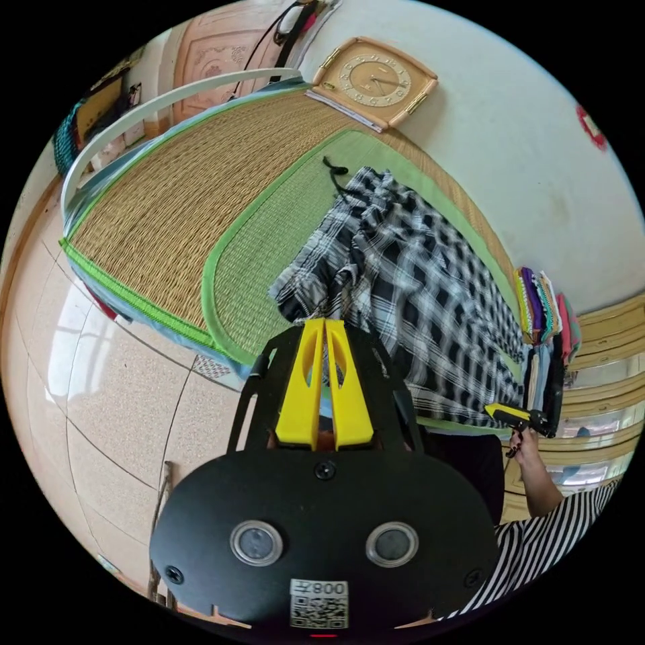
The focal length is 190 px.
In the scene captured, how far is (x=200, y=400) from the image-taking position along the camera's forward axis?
21.04 inches

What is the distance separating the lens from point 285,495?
4.0cm

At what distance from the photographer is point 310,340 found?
0.105 m

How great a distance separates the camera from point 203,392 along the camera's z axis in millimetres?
542

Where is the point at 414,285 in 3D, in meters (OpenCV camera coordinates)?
(0.143, -0.070, 0.279)

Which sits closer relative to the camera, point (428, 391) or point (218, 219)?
point (218, 219)

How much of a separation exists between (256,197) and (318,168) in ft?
0.449

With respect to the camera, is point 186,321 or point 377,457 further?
point 186,321

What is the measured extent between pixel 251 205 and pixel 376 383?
244 mm

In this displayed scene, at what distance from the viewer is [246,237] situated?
190 millimetres

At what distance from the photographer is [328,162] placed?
26.6 cm

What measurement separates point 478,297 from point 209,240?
0.586 meters

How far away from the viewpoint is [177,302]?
15.2cm

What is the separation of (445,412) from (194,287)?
1.289ft

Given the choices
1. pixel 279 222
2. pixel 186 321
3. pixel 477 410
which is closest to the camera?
pixel 186 321

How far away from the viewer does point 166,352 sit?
0.512m

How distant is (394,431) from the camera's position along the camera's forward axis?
0.062m

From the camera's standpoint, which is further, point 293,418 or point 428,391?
point 428,391

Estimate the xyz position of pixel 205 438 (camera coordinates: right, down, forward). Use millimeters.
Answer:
(-423, 385, 522)

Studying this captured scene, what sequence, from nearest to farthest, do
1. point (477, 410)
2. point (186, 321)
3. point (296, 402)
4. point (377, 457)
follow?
point (377, 457), point (296, 402), point (186, 321), point (477, 410)

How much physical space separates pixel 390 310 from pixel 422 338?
78 mm

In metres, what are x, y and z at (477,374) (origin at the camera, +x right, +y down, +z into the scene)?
(0.342, 0.102, 0.337)

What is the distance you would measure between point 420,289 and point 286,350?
0.268 m
